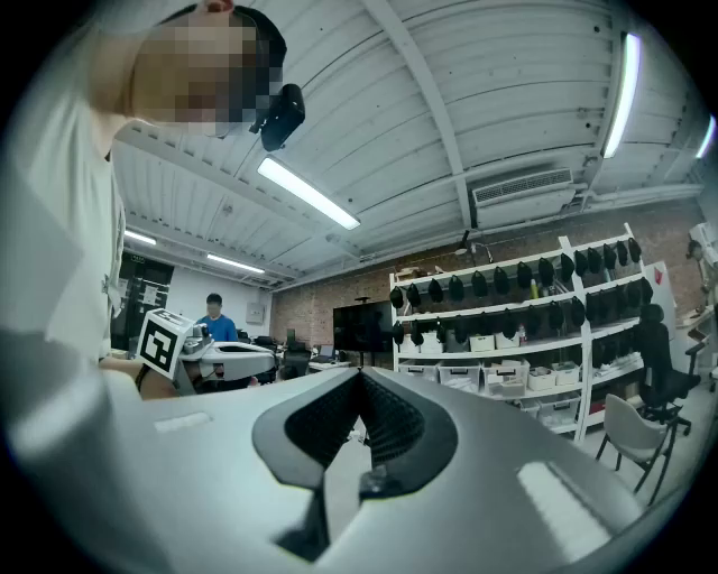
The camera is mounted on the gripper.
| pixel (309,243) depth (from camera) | 3.1 metres |
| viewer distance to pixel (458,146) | 1.2 metres |
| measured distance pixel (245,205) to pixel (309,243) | 1.4 metres |
